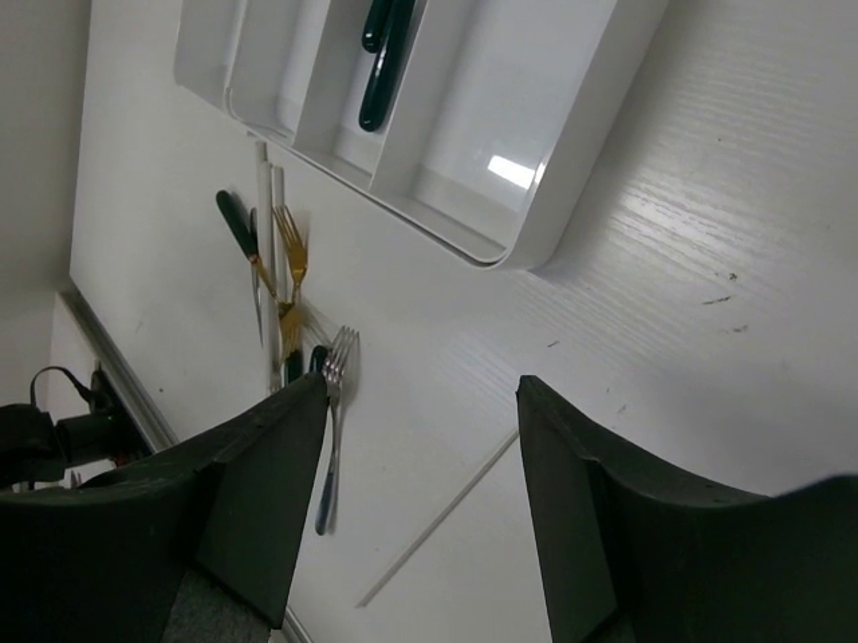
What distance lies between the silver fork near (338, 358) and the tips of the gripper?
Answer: 0.244m
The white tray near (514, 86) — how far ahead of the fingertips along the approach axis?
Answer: 0.183m
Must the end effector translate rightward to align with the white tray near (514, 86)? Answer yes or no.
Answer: yes
